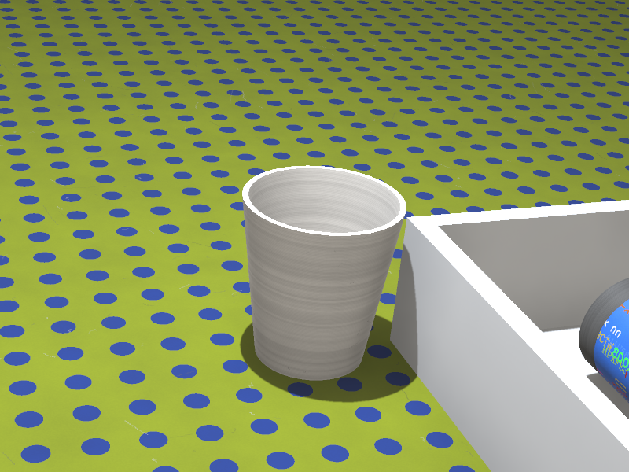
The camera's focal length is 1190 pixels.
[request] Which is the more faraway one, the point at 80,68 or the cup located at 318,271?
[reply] point at 80,68
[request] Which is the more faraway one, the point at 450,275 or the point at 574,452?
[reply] point at 450,275
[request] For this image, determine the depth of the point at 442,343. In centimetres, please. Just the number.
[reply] 59.3
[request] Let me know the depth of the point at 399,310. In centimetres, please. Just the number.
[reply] 63.9
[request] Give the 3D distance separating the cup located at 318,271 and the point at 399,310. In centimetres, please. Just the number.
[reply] 8.4
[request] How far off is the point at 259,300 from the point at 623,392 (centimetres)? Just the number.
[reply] 18.8
